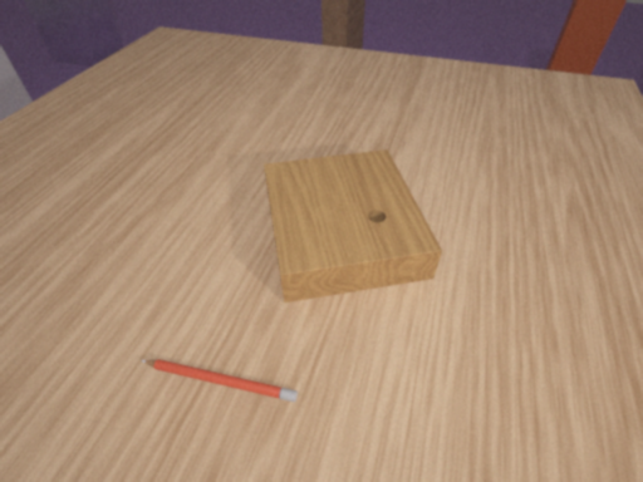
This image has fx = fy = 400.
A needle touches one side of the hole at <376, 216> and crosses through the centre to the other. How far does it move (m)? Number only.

0.02

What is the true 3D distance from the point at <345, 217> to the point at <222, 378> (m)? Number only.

0.18

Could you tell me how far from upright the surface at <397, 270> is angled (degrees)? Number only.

0

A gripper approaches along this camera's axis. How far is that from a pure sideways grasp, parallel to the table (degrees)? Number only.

46

